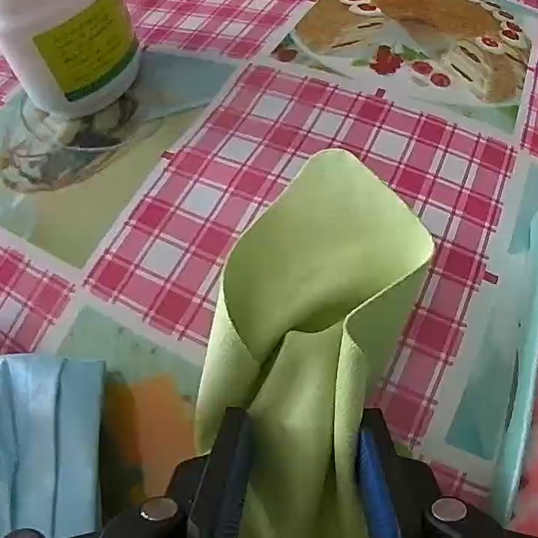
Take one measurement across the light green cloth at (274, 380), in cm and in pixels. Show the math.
Real size ≈ 4.5 cm
Endpoints: (204, 367), (365, 399)
Apparent size = √((365 − 204)² + (399 − 367)²) = 164 px
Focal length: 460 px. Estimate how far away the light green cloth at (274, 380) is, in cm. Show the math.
Distance from the camera = focal length × real size ÷ apparent size = 460 × 4.5 ÷ 164 = 12.6 cm
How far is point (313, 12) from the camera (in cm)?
20.3
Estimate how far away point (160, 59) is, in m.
0.196
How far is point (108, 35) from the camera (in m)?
0.157
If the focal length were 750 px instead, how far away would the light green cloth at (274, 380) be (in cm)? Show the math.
Distance from the camera = focal length × real size ÷ apparent size = 750 × 4.5 ÷ 164 = 20.6 cm
